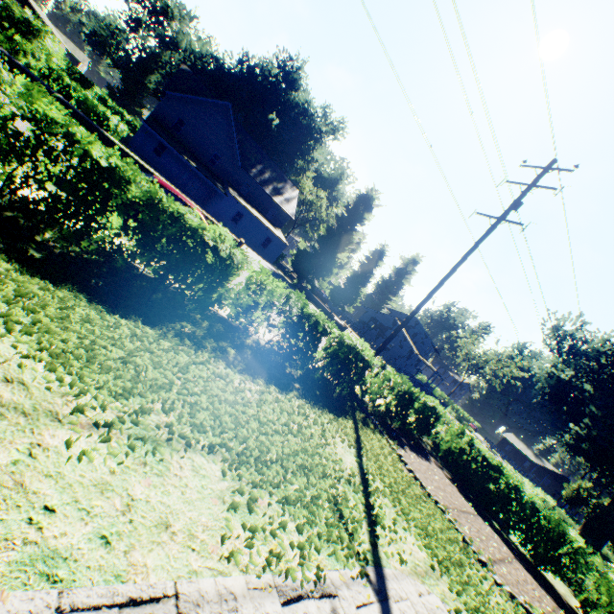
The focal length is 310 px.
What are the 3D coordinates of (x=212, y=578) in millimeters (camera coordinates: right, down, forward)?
(-791, 2267, 2568)

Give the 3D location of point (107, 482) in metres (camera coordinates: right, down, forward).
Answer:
(-1.68, 1.48, 2.60)

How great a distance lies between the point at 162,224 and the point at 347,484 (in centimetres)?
594

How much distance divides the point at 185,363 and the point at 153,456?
2.05 m

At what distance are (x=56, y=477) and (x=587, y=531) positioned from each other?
115ft

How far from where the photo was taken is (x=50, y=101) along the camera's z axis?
4531 mm

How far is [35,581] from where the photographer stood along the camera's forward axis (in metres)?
1.83

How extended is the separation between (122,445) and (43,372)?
41.4 inches

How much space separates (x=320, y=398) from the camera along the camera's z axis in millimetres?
8703

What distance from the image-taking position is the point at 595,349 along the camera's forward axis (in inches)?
838

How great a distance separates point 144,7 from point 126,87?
15.3m

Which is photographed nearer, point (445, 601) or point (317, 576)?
point (317, 576)

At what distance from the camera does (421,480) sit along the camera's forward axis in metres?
9.38

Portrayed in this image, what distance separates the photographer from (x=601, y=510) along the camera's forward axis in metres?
23.6

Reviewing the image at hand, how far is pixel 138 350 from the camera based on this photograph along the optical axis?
4309 millimetres

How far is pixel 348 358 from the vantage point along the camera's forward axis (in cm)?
960

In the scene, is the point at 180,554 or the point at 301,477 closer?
the point at 180,554

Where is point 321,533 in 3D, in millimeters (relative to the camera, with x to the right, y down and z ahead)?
(190, 2896, 3918)

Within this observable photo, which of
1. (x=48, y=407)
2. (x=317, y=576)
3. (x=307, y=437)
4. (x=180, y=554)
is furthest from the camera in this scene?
(x=307, y=437)

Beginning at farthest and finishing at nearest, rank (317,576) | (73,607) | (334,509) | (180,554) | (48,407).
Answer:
(334,509)
(317,576)
(48,407)
(180,554)
(73,607)

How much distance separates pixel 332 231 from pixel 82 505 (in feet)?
124

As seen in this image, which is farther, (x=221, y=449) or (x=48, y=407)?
(x=221, y=449)

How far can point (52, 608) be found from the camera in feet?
5.84
